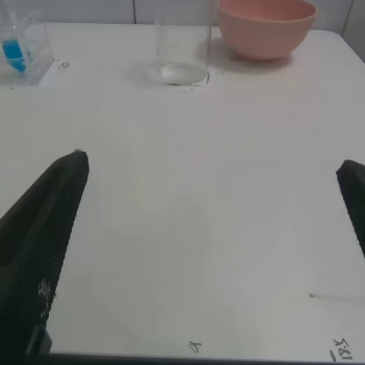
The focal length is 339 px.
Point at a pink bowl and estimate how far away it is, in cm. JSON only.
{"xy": [264, 22], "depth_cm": 44.9}
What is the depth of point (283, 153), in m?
0.356
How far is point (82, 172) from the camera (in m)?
0.115
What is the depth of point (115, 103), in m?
0.425
